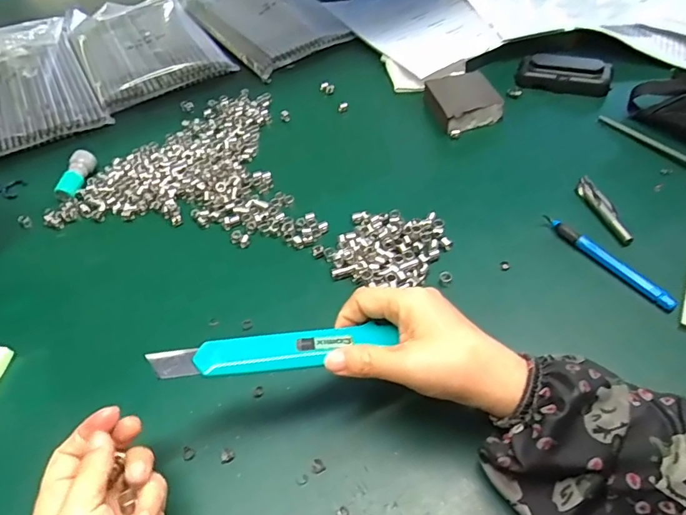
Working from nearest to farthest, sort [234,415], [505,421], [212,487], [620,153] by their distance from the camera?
1. [505,421]
2. [212,487]
3. [234,415]
4. [620,153]

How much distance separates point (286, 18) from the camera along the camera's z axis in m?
0.77

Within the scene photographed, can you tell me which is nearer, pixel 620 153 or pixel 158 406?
pixel 158 406

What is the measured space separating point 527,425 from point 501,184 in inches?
11.94

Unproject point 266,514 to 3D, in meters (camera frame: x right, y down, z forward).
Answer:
(-0.049, 0.166, 0.320)

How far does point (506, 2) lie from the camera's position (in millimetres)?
1152

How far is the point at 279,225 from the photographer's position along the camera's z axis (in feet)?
1.58

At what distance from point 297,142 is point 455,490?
439 millimetres

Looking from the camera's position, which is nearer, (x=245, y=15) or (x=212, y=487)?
(x=212, y=487)

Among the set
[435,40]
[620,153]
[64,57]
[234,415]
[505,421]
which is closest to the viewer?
[505,421]

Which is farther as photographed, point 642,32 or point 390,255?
point 642,32

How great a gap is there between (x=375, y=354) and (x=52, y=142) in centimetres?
54.0

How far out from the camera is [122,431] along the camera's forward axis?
30.5 cm

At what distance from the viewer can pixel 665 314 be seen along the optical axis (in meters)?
0.39

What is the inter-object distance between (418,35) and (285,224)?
0.38m

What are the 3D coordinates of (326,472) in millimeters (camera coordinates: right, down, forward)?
(-11, 145, 333)

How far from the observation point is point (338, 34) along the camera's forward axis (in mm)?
741

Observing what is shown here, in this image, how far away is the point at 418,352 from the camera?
0.934 feet

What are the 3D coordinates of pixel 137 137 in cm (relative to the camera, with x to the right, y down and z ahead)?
(-25.3, -14.8, 61.0)

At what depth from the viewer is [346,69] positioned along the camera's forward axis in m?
0.69

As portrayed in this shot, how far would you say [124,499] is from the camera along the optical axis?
0.29 metres

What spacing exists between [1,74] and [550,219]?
75.6 centimetres

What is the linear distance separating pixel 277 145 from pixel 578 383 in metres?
0.45
